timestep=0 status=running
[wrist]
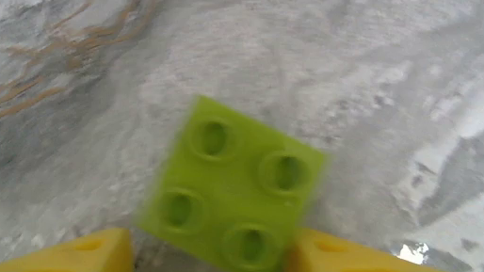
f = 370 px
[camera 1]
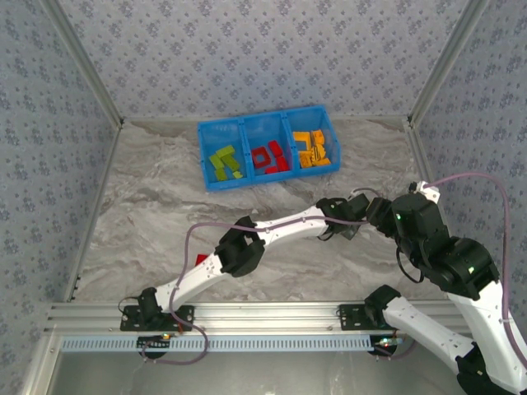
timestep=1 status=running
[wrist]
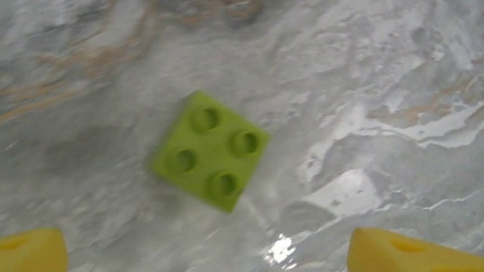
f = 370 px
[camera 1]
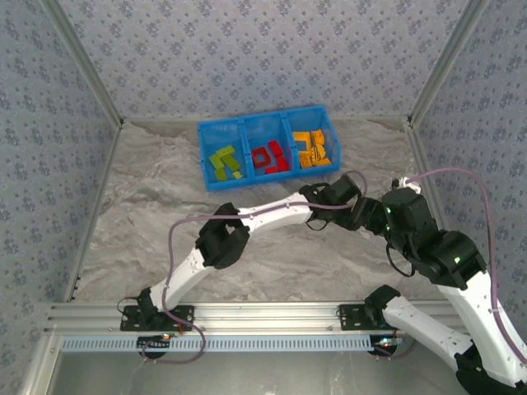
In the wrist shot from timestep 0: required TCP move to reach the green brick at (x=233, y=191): right: 1 centimeter; up: 2 centimeters; back: 1 centimeter
